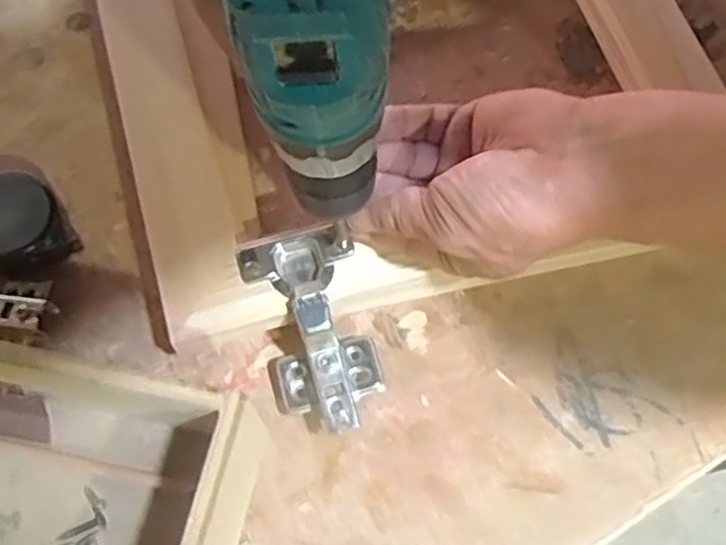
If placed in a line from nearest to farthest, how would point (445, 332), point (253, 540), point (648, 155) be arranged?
point (648, 155) → point (253, 540) → point (445, 332)

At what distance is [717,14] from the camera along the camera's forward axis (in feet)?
1.68

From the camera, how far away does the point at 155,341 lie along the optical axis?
0.41 meters

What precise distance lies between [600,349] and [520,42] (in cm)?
22.5

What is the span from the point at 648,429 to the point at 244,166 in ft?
0.92

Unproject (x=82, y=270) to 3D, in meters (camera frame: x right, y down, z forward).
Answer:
(-0.163, -0.001, 0.432)

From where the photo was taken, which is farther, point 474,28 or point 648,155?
point 474,28

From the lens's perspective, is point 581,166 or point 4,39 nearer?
point 581,166

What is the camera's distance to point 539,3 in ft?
1.70

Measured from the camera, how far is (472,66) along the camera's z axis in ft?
1.62

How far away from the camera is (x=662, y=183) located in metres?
0.29

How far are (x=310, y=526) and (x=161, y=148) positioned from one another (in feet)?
0.74

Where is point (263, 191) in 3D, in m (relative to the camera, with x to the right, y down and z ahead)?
(-0.061, -0.050, 0.452)

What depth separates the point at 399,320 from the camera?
16.58 inches

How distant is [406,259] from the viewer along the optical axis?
1.279 ft

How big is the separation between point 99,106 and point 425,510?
1.060 feet

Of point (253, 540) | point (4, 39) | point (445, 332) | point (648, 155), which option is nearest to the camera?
point (648, 155)

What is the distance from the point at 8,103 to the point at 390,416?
12.39 inches

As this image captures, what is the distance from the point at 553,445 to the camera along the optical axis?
396mm

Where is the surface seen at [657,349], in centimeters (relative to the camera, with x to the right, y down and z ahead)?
(17.3, 4.5, 41.7)

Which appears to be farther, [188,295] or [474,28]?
[474,28]

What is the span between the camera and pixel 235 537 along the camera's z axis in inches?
14.81

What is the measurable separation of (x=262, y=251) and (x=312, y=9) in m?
0.20
